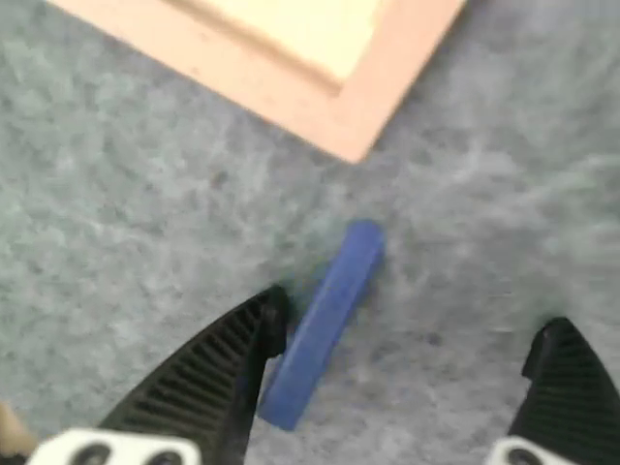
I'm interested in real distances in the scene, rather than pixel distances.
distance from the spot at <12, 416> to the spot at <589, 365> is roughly 17.7 centimetres
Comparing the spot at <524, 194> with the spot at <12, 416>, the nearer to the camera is the spot at <524, 194>.
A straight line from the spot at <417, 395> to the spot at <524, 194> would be 6.7 centimetres long.
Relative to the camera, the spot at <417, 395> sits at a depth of 12.8 centimetres.
